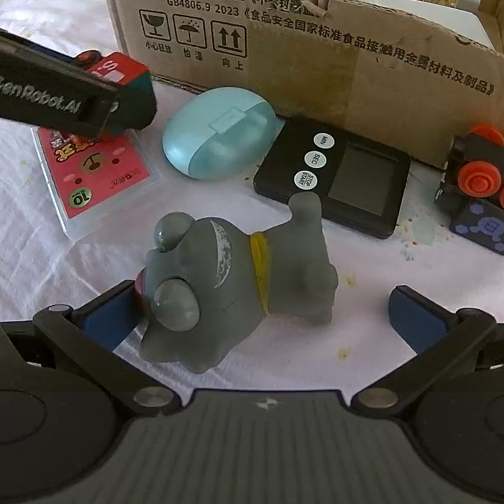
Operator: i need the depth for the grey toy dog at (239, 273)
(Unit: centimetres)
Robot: 10.9 centimetres
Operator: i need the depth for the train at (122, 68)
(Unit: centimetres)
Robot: 17.3 centimetres
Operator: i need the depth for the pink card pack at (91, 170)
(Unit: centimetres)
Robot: 17.4 centimetres
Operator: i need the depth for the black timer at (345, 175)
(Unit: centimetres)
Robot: 17.6 centimetres
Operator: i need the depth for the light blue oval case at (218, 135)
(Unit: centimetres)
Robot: 17.2 centimetres
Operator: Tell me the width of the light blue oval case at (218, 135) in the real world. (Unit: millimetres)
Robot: 56 millimetres
